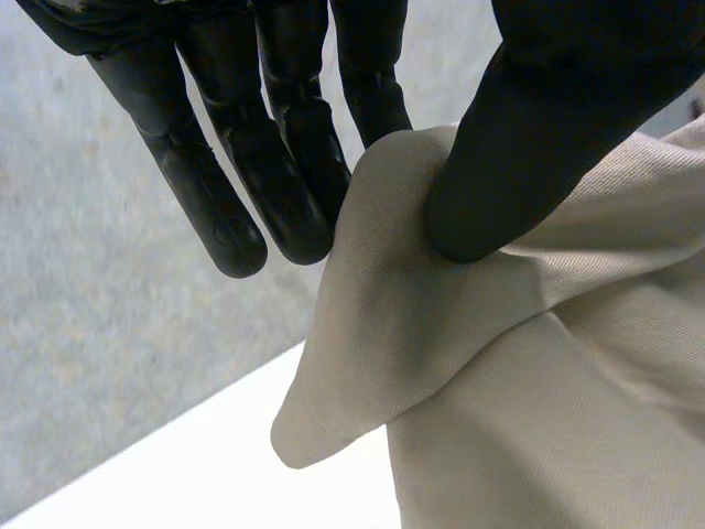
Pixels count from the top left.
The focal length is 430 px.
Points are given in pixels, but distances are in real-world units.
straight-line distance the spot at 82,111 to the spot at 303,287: 40 cm
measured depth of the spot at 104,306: 60 cm
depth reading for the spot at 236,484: 52 cm
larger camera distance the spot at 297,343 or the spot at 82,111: The spot at 297,343
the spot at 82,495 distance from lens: 58 cm
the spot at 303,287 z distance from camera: 74 cm
